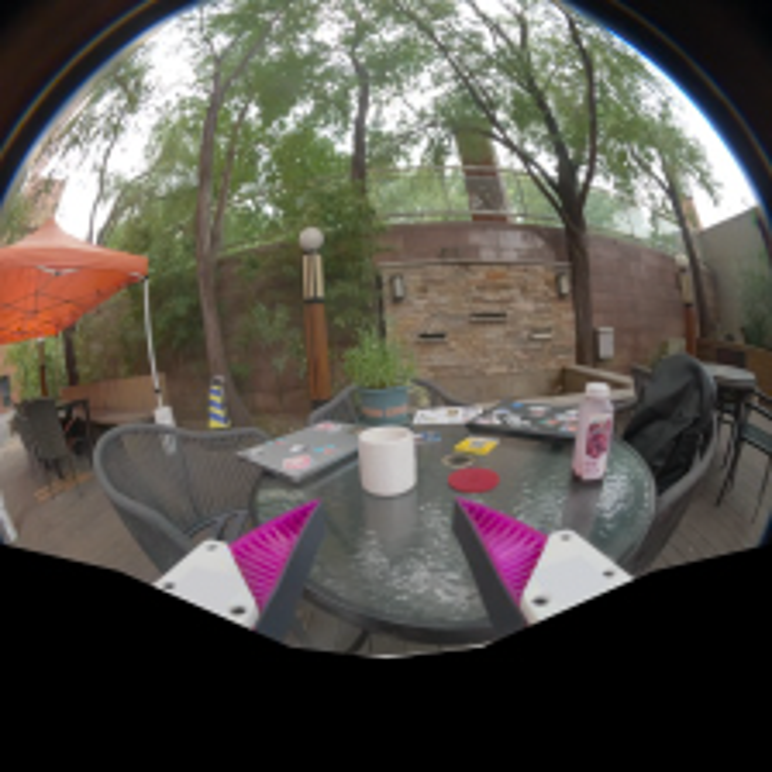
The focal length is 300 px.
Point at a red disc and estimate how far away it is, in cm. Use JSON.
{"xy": [466, 480], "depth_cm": 49.0}
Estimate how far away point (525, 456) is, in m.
0.55
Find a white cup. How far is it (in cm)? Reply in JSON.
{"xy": [387, 453], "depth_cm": 46.3}
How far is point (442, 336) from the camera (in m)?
3.42
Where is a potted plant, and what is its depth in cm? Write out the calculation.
Location: (380, 370)
Edges: (346, 375), (411, 375)
Span in pixels = 411 − 346 = 65 px
Physical span ≈ 18.2 cm
Depth = focal length × physical span / span in pixels = 300 × 18.2 / 65 = 84.0 cm
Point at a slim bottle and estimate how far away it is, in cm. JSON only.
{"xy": [597, 415], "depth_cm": 39.4}
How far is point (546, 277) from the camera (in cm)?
319.9
